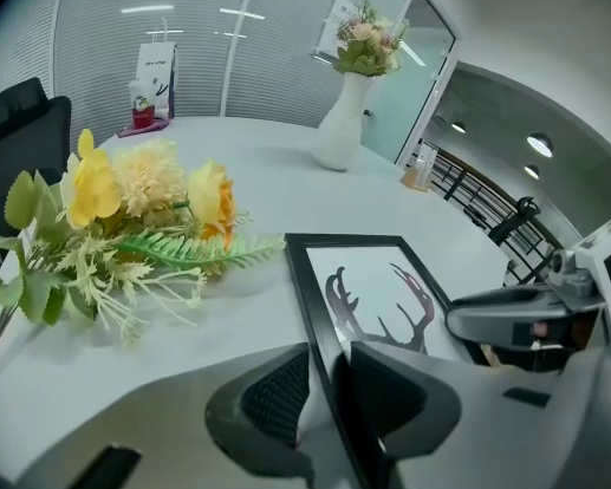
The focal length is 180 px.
Of the two, the spot at 345,307 and the spot at 287,222, which one is farther back? Answer: The spot at 287,222.
What is the depth value of the spot at 270,340? Answer: 0.107 meters.
If I'm looking through this camera, how far away is the spot at 193,123? Answer: 0.517 meters.
How far from the camera would you say the spot at 309,219 is? Answer: 0.218 meters.
I want to know how far the spot at 297,379 is from the camera. Answer: 0.087 meters.
From the camera, how far is the spot at 390,245? Answer: 0.196 meters.
